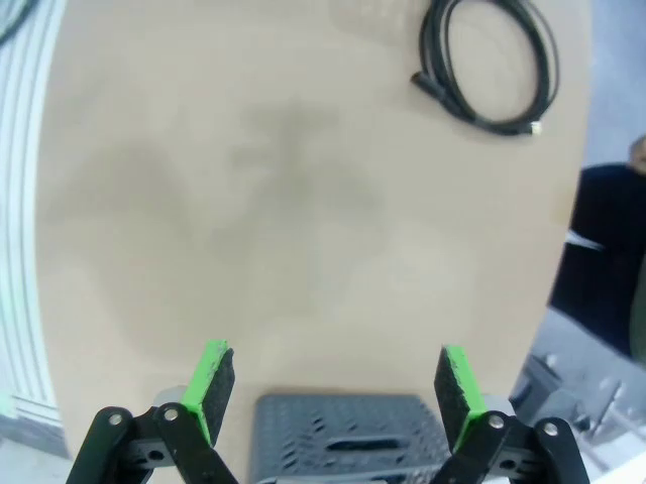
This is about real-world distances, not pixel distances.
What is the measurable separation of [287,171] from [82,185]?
19.0cm

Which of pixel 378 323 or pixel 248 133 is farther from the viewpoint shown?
pixel 378 323

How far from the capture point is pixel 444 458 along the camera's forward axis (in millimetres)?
293

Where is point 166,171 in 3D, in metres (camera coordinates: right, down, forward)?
(-0.139, -0.066, 0.291)

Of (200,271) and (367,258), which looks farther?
(367,258)

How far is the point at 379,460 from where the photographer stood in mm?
285

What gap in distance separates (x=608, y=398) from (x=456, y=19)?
107.34 inches

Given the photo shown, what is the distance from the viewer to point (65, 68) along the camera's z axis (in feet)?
0.805

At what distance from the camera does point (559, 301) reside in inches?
26.71

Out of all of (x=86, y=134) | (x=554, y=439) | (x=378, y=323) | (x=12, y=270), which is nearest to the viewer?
(x=554, y=439)

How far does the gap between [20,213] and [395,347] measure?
52.3cm

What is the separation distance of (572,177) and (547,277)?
0.127 m

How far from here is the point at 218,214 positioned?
0.309 meters

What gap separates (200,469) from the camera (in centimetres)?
7.0

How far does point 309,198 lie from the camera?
0.320m

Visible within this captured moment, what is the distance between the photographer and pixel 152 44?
0.260 m

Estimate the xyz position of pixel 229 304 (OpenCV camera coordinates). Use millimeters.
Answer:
(-91, 51, 330)

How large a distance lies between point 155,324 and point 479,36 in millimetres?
432

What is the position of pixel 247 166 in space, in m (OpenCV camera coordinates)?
(-0.068, -0.070, 0.303)

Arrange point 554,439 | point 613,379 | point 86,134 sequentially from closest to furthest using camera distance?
point 554,439 < point 86,134 < point 613,379

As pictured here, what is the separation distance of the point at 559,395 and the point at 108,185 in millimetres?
1581

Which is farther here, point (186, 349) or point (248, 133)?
point (186, 349)

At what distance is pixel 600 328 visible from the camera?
54.8 centimetres
